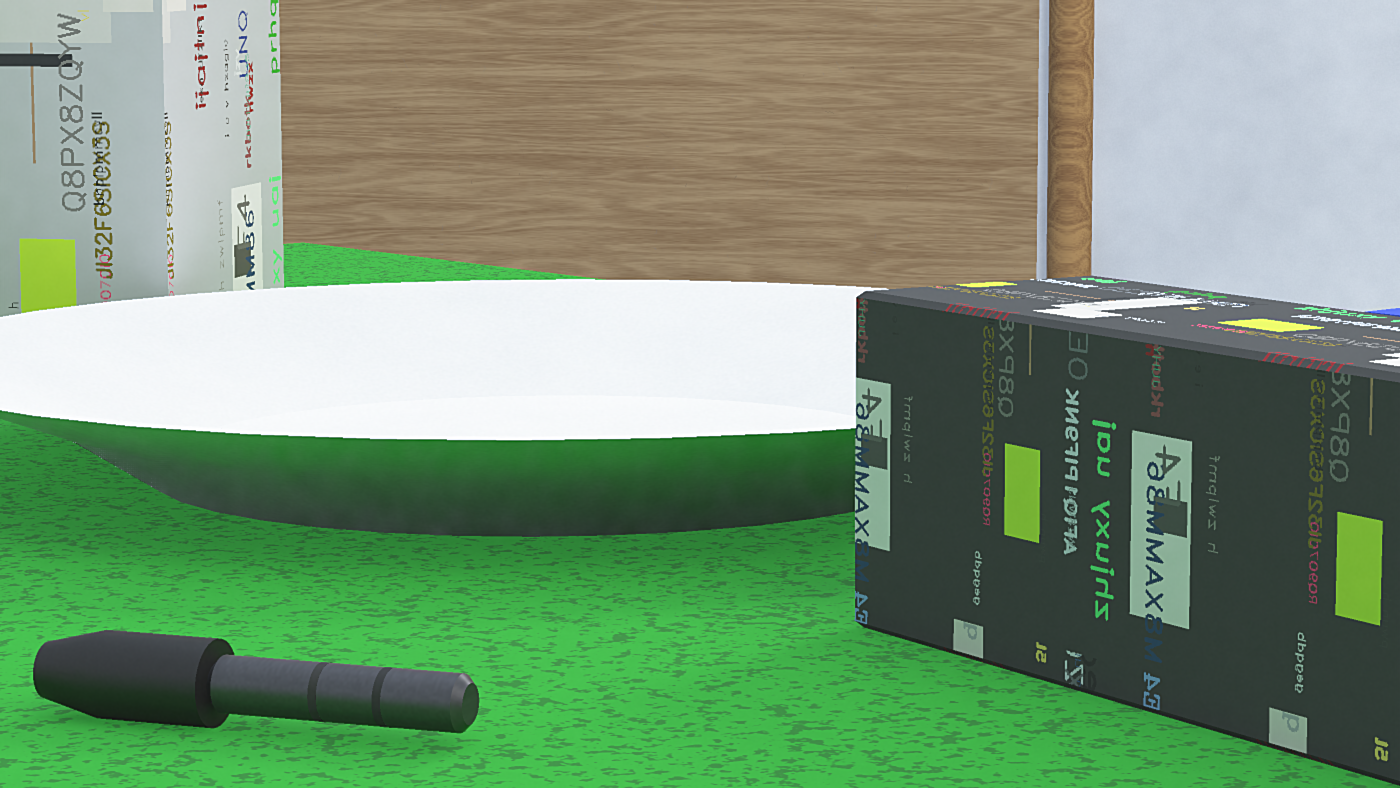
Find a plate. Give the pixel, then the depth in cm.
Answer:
[461, 388], 62.5 cm

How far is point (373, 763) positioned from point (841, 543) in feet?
0.464

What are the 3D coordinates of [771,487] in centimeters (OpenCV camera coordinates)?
(1.0, 1.3, 50.0)

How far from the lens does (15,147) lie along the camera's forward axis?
64.5 cm

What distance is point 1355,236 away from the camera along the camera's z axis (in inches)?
85.04

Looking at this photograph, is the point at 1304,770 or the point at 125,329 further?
the point at 125,329

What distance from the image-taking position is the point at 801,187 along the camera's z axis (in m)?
4.130

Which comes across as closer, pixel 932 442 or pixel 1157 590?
pixel 1157 590

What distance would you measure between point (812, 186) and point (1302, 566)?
3769 millimetres

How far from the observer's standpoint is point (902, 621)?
1.412 ft

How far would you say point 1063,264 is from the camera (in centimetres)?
219.0

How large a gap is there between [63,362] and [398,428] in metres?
0.057

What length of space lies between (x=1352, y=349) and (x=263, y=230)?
35.3cm

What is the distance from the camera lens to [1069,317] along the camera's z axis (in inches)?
15.91

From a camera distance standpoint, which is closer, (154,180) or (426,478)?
(426,478)

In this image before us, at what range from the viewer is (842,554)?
490 mm

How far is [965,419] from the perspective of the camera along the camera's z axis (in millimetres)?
416

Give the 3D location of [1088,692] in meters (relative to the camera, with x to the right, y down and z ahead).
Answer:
(0.044, 0.034, 0.401)
